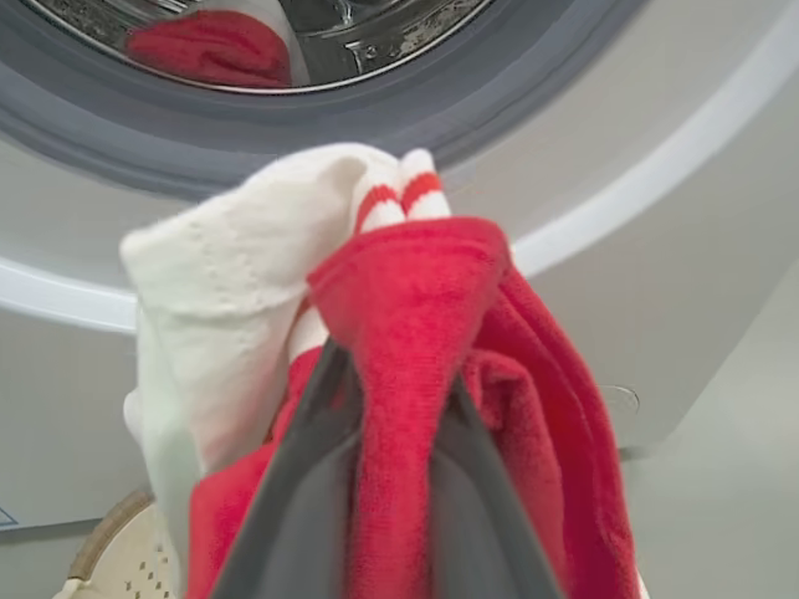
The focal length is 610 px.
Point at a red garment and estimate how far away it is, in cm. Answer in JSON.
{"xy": [211, 46], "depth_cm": 29.3}
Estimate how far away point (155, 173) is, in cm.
25.0
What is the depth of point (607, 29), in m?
0.23
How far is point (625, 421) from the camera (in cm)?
44.3
